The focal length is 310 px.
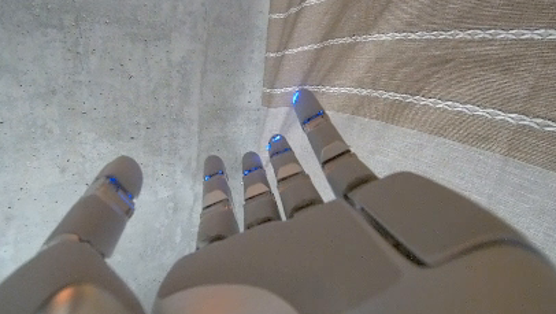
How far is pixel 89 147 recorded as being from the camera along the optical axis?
29.80 inches

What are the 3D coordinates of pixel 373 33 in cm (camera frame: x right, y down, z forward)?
(19.2, -23.4, 64.4)

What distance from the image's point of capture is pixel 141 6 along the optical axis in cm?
72.8

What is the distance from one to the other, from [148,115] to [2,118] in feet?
1.056

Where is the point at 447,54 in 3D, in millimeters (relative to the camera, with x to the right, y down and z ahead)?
(274, -156, 525)

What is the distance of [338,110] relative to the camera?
735 mm

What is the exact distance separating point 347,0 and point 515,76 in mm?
372

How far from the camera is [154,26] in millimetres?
761

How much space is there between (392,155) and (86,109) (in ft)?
2.347

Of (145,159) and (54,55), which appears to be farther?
(145,159)

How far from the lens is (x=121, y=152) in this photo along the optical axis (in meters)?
0.813

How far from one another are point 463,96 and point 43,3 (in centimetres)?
82.8

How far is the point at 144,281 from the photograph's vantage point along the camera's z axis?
0.989 metres

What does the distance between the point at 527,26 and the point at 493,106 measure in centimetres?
10.1

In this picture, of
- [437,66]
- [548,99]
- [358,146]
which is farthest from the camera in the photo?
[358,146]

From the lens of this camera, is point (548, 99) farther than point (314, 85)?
No

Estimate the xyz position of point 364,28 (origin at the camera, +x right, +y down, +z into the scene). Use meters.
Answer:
(0.180, -0.251, 0.659)

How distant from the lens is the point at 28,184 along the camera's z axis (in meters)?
0.696

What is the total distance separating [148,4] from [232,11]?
24.1 cm

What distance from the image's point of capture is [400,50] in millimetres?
595

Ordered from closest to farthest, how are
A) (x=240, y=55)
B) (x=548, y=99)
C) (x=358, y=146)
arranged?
(x=548, y=99)
(x=358, y=146)
(x=240, y=55)

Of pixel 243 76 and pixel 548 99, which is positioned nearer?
pixel 548 99

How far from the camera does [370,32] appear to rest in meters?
0.649
